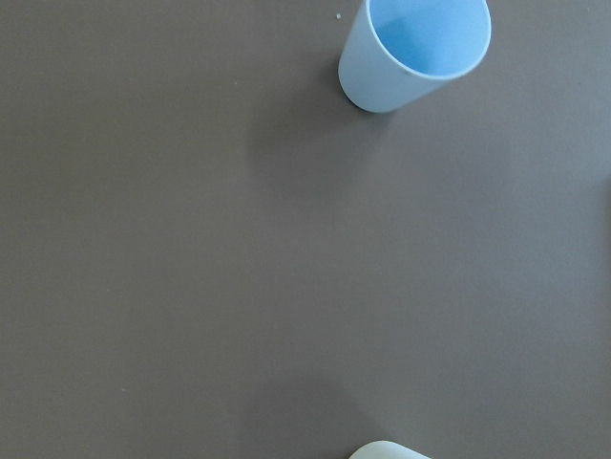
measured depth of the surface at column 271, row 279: 29.1 centimetres
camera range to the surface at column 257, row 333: 28.5 centimetres
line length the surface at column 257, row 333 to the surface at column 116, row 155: 14.2 centimetres
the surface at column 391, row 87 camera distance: 26.8 centimetres
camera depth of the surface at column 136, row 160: 28.0 centimetres
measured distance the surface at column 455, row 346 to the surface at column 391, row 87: 18.4 centimetres
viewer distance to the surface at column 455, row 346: 31.6 centimetres
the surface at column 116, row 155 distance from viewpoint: 27.7 centimetres
